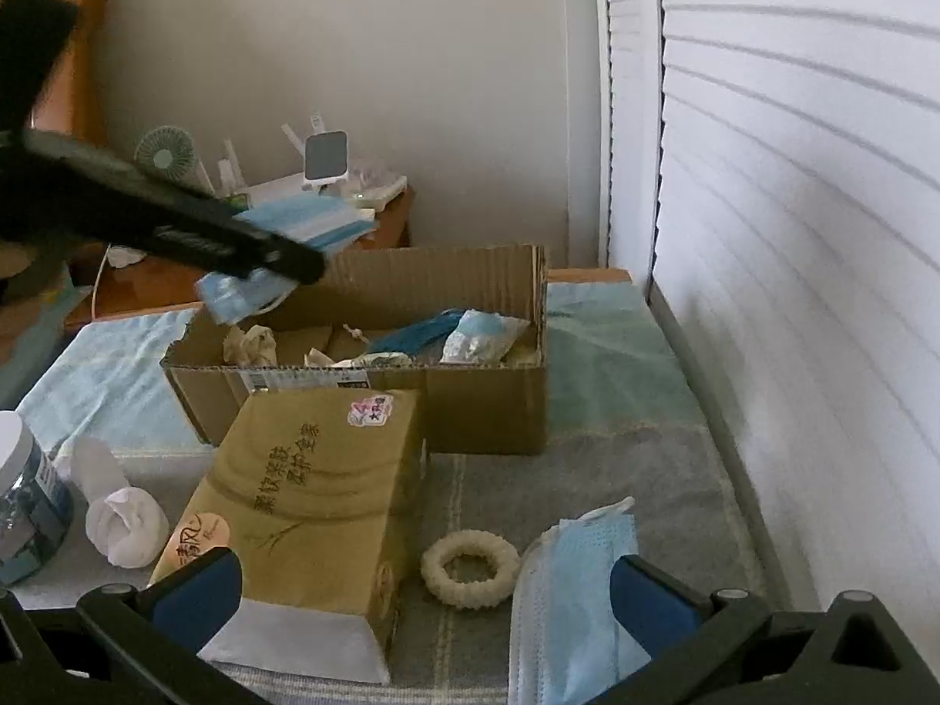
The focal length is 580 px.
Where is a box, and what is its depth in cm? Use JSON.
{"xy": [479, 407], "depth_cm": 30.3}
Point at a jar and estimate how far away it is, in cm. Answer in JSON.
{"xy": [5, 519], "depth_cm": 27.4}
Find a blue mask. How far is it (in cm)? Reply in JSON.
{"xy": [569, 648], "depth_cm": 20.3}
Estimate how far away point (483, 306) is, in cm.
40.9
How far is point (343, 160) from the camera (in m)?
0.748
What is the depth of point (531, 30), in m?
0.774
